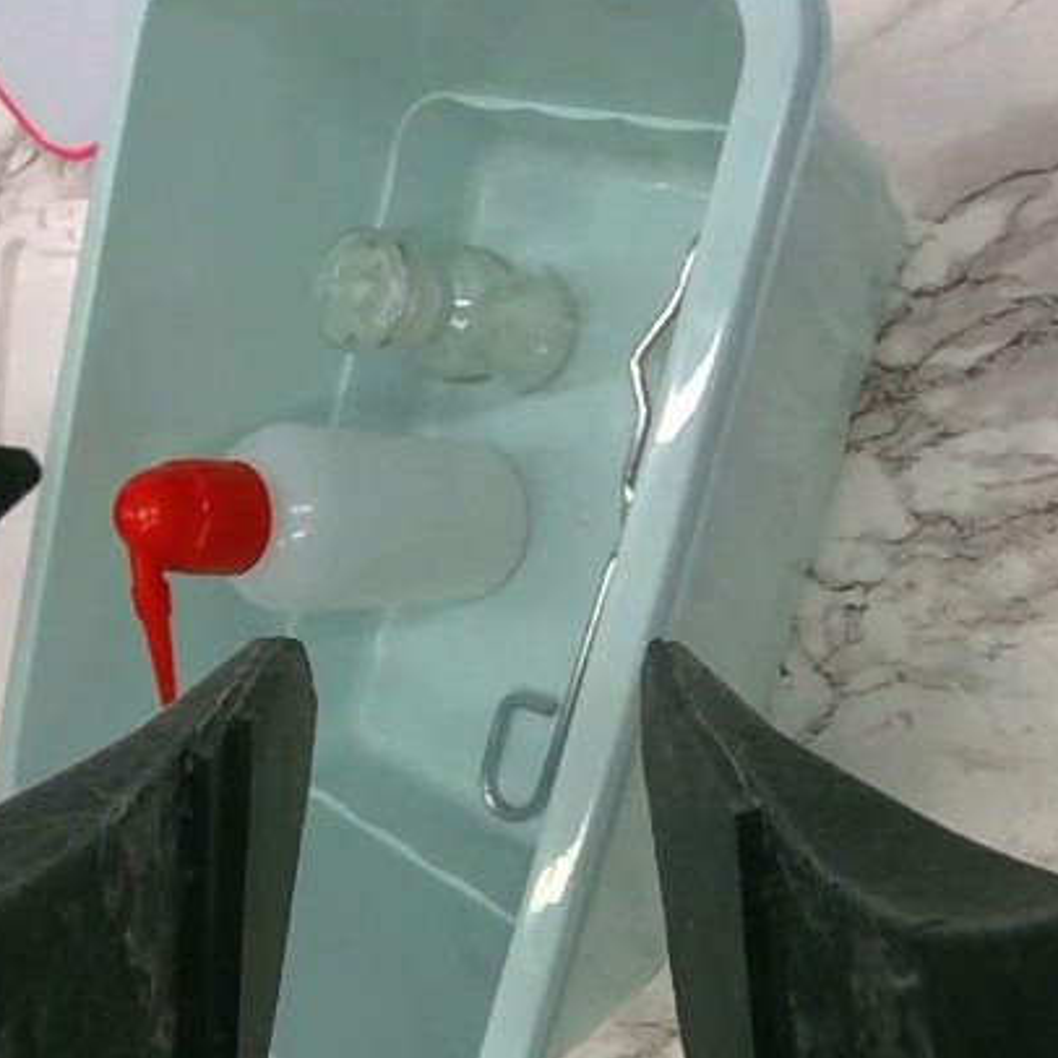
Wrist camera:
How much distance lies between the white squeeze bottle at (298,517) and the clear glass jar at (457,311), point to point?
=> 8.5 centimetres
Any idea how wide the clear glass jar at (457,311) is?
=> 4.2 centimetres
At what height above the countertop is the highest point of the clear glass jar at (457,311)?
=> 9.0 centimetres
